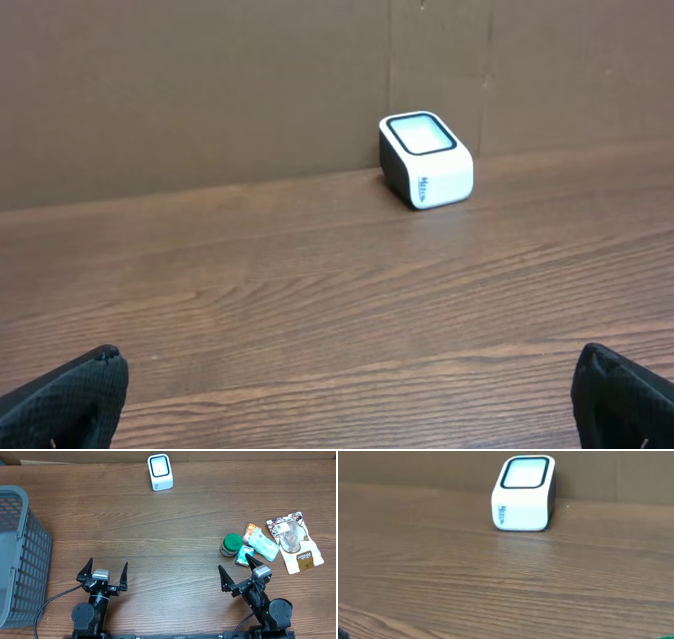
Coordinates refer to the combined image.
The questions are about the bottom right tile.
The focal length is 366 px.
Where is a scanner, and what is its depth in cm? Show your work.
Location: (525, 491)
Edge pixels: (492, 493), (554, 493)
Size in the image = 554 − 492 = 62 px
Actual size ≈ 9.7 cm
Depth = focal length × actual size ÷ size in the image = 366 × 9.7 ÷ 62 = 57.3 cm
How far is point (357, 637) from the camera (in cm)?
38.8
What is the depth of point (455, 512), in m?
0.679
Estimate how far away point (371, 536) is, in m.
0.617
